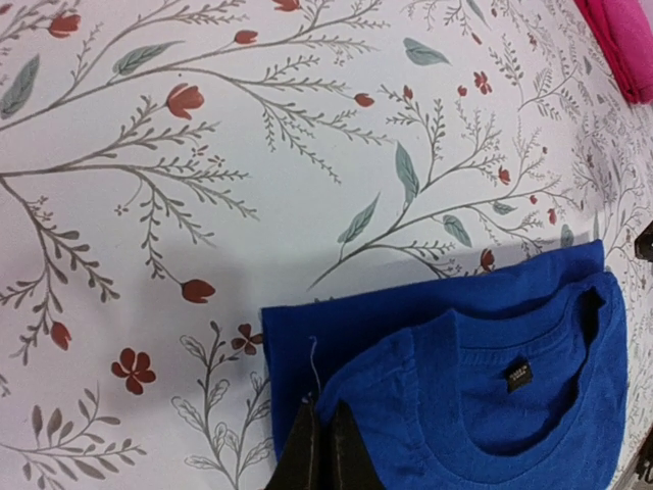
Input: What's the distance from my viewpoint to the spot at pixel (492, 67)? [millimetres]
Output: 192 mm
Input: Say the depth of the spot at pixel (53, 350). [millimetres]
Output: 98 mm
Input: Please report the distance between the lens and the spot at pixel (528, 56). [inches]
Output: 8.4 in
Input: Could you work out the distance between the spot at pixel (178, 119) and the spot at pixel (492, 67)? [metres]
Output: 0.194 m
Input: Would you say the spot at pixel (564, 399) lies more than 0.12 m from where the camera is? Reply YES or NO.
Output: YES
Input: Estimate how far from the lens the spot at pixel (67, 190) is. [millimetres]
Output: 105 mm
